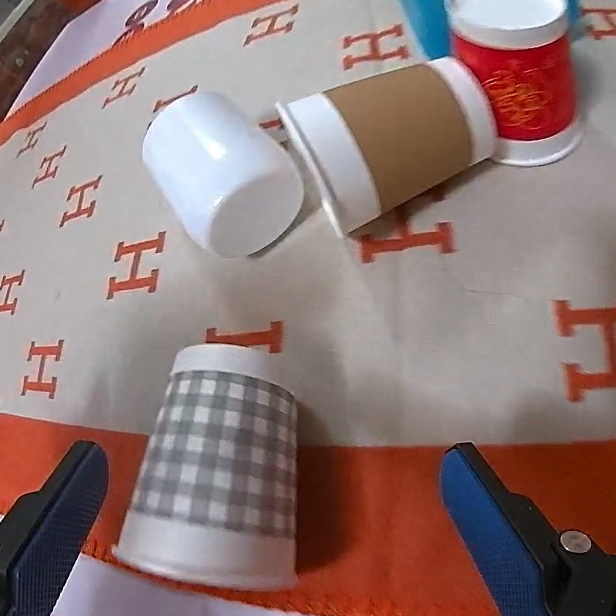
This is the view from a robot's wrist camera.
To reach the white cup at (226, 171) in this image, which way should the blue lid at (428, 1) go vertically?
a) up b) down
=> b
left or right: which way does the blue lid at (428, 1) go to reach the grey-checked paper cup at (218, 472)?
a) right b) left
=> b
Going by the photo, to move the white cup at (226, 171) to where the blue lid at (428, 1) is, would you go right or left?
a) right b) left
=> a
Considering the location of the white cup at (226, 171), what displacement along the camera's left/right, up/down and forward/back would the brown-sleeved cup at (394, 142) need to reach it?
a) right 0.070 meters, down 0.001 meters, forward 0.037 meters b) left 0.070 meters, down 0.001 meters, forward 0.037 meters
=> b
